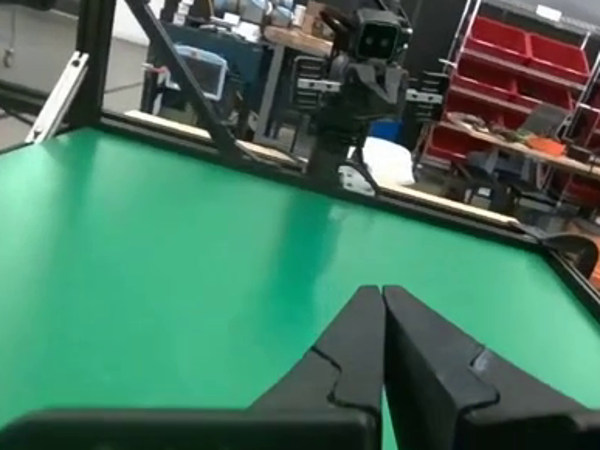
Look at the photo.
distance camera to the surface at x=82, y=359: 12.8 in
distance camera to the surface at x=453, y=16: 149.2 in
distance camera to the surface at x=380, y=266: 22.8 in
